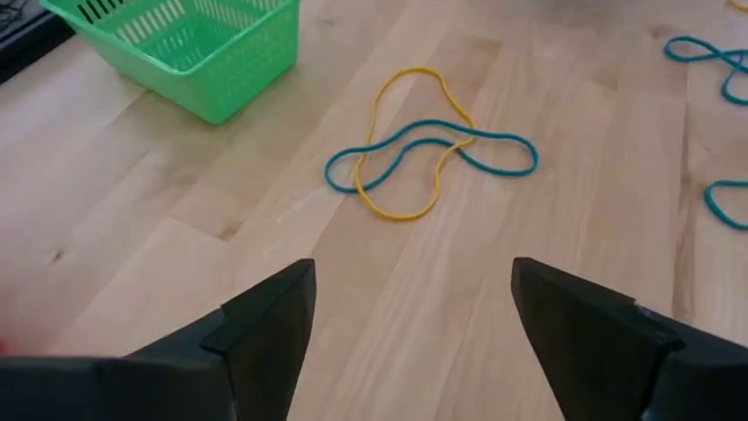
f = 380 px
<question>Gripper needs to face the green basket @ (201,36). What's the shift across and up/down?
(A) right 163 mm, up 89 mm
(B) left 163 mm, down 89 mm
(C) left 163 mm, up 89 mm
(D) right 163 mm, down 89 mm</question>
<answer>C</answer>
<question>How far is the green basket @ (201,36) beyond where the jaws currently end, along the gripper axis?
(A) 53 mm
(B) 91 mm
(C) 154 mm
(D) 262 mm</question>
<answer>D</answer>
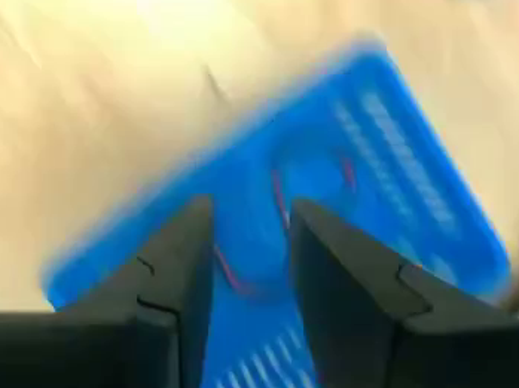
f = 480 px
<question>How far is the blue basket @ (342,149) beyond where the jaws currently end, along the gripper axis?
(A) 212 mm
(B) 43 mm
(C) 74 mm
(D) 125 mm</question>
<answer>D</answer>
